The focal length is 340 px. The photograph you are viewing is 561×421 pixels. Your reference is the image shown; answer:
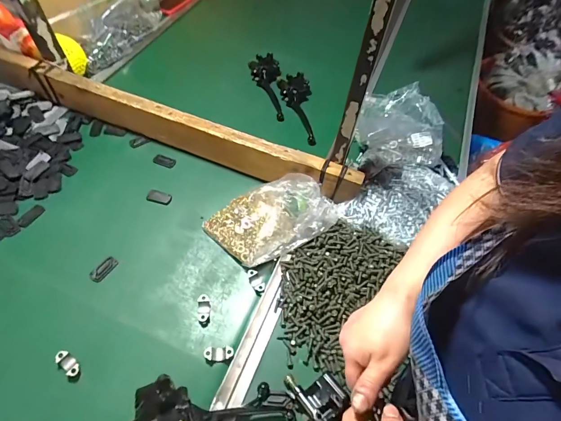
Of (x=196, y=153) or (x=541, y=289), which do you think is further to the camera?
(x=196, y=153)

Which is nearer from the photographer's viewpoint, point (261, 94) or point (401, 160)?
point (401, 160)

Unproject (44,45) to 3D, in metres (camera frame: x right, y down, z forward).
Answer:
(-0.506, -0.354, 0.731)

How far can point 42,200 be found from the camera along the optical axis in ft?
2.188

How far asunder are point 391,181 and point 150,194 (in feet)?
1.598

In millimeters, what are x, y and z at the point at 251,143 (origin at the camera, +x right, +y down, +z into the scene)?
(-58, -131, 665)

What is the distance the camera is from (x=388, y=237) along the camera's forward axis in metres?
0.649

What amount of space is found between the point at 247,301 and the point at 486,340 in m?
0.424

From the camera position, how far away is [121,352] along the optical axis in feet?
1.766

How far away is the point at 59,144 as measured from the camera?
74.0 centimetres

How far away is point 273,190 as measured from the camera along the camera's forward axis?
0.665 metres

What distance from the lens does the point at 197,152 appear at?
0.748 m

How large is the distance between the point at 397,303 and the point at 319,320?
0.768 ft

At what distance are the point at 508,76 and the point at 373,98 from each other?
1.337 metres

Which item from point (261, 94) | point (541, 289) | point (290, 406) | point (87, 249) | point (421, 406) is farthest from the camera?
point (261, 94)

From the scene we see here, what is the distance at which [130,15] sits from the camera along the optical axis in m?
1.011

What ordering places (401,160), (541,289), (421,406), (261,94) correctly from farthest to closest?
(261,94) > (401,160) > (421,406) > (541,289)

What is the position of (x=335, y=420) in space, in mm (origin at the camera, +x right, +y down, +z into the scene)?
(74, 281, 455)

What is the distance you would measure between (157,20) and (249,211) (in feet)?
2.633

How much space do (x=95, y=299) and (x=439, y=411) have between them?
536 millimetres

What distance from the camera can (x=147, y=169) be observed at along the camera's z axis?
2.393 feet

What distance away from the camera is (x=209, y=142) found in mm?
699
